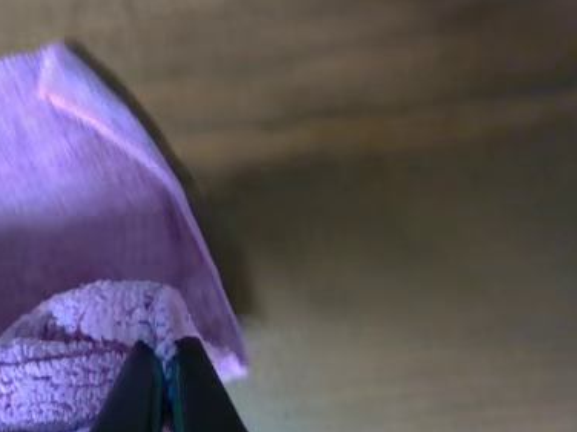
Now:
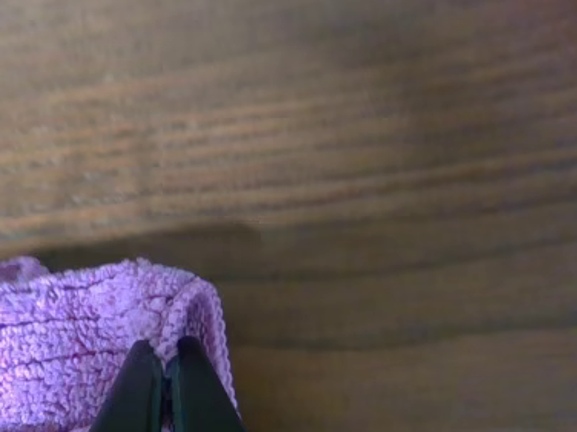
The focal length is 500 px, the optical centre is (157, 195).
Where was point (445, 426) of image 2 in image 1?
[305, 104]
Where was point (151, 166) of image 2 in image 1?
out of view
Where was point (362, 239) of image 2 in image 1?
[262, 12]
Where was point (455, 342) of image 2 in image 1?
[312, 61]
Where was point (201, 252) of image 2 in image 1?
[167, 30]
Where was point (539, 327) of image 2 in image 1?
[359, 47]
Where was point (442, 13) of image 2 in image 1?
out of view
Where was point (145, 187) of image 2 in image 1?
out of view
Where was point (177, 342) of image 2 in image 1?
on the gripper
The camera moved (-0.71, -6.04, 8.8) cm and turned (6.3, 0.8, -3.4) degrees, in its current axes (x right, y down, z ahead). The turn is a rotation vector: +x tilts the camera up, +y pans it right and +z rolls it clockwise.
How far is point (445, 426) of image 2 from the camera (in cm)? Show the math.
Match in image 1: (305, 104)
Lens distortion: small
With the camera's turn undone = (305, 104) rotated by (-6.3, -0.8, 3.4) degrees = (299, 169)
Parallax in y = 169 - 426 = -257 px
Pixels from centre = 169 - 195 = -26 px
Depth = (focal length * move down - pixels from centre * move ahead) / parallax = (500 * (-6.04) - (-26) * 8.8) / (-257) = (-3020 - (-228.8)) / (-257) = -2791.2 / (-257) = 10.9 cm
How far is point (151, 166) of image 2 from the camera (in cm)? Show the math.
Match in image 1: out of view, so can't triangulate
Depth by eye ≈ 13.8 cm
